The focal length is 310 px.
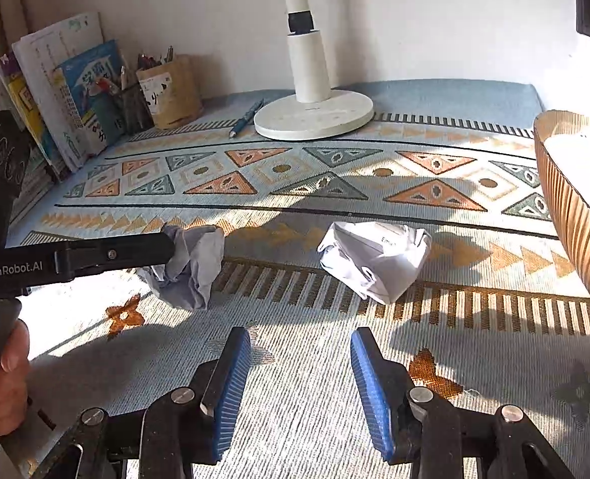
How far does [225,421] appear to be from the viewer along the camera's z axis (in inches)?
2.75

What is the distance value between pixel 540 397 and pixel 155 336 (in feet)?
0.762

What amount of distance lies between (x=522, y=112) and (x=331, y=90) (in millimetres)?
285

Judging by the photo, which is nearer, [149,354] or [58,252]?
[58,252]

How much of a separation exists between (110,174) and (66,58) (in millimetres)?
296

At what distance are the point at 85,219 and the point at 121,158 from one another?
171 millimetres

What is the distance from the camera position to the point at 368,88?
423 millimetres

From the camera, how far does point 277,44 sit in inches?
16.68

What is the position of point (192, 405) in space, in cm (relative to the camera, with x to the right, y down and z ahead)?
(-2.7, 4.3, 6.9)

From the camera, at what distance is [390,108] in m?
0.384

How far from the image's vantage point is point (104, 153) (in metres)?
0.502

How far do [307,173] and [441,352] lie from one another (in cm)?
20.3

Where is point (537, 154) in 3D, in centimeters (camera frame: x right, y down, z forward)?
(15.2, -5.6, 14.7)

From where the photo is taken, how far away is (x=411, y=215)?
8.80 inches

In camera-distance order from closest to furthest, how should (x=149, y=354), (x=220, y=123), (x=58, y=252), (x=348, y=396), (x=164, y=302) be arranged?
(x=58, y=252), (x=348, y=396), (x=149, y=354), (x=164, y=302), (x=220, y=123)

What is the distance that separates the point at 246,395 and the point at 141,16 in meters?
0.638

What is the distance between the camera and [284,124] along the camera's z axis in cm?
35.3

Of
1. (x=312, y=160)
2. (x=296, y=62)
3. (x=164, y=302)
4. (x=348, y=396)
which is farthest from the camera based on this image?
(x=296, y=62)

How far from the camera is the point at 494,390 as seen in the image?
119 mm

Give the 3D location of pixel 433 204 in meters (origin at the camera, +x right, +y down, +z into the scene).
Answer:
(0.109, -0.029, 0.229)

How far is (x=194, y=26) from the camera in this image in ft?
1.405

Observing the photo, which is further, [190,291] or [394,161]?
[394,161]

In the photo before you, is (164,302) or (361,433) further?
(164,302)
